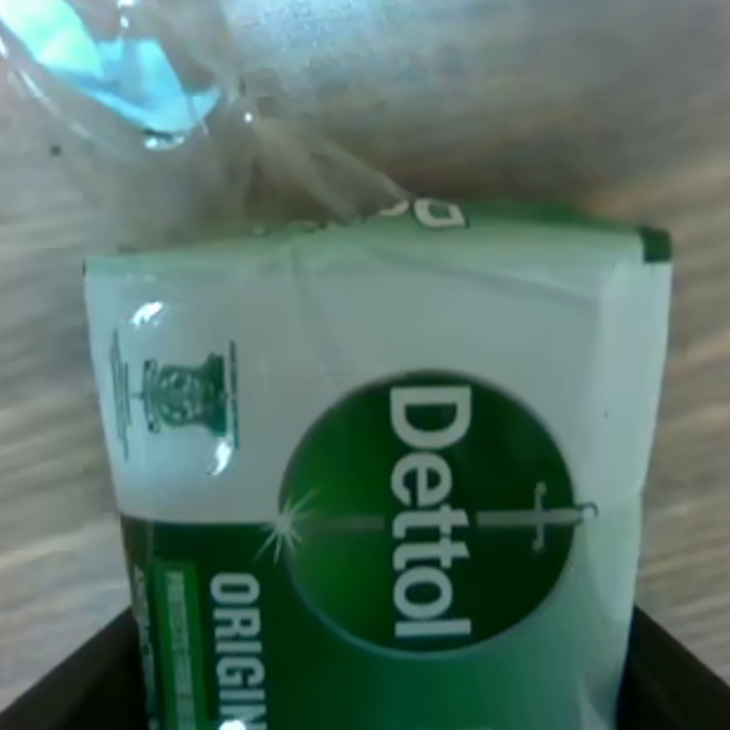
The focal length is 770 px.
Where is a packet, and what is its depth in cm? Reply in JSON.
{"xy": [376, 379], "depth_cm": 6.7}
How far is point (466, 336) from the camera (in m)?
0.067
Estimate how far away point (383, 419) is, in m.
0.068
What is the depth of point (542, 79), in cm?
9.6
